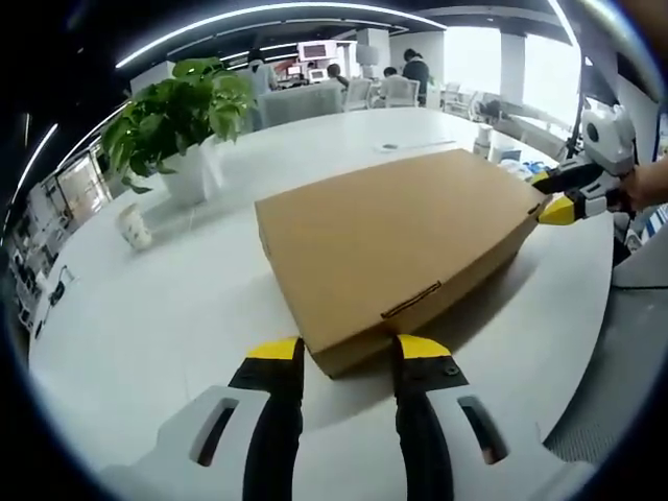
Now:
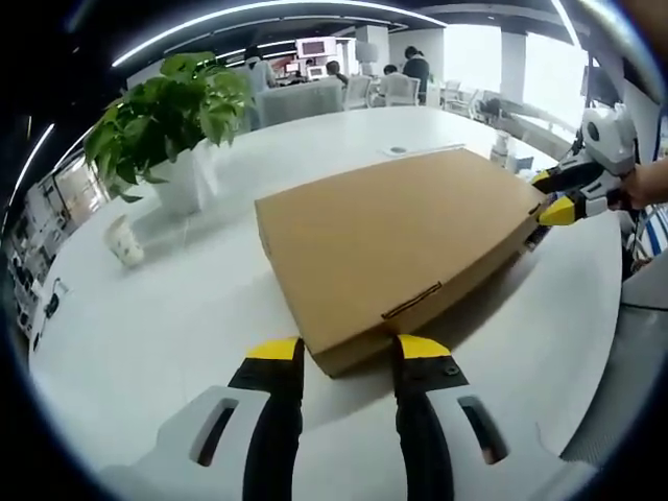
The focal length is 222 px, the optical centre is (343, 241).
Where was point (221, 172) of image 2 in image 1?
[226, 168]
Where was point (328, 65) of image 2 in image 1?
[329, 68]
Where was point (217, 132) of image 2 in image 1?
[224, 129]
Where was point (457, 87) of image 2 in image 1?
[457, 89]
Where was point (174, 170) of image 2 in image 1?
[184, 163]
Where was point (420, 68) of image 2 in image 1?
[419, 70]
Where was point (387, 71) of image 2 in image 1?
[387, 73]
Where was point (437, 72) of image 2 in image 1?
[438, 74]
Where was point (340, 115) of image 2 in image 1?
[340, 116]
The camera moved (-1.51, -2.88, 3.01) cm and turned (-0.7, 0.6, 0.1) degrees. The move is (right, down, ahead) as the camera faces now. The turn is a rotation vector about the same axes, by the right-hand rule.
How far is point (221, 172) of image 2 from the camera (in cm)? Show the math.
In image 1: (226, 168)
Lens distortion: too large to triangulate
Depth ≈ 50.0 cm
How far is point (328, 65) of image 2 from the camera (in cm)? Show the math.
In image 1: (329, 68)
Lens distortion: too large to triangulate
Depth ≈ 216.0 cm
